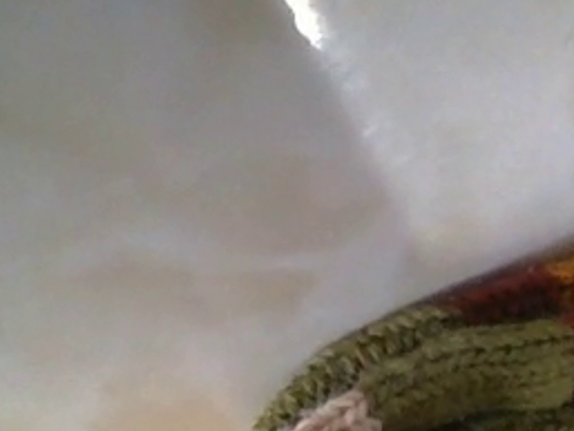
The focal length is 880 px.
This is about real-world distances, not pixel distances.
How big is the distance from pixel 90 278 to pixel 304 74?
2.0 centimetres

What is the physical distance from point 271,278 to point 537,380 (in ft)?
0.09

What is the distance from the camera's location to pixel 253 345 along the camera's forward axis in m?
0.07

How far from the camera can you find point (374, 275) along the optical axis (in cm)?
6.9

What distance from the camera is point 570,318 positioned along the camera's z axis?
7.3 centimetres

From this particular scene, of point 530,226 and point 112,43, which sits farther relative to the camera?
point 530,226

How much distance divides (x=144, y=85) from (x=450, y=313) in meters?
0.04

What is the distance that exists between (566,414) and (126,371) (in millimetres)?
39

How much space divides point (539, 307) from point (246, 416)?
0.089ft

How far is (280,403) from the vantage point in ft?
0.24

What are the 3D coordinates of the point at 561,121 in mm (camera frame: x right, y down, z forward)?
(20, -7, 64)

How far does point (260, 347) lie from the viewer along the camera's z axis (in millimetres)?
71

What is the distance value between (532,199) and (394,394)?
1.9 cm

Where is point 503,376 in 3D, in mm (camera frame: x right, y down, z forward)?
(18, 14, 73)

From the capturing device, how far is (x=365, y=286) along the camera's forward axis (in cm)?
7.0

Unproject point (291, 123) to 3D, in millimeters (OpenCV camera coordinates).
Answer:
(0, -6, 55)

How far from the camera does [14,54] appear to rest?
4.5cm

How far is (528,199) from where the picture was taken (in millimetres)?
69

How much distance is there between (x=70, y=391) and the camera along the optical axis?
66 mm
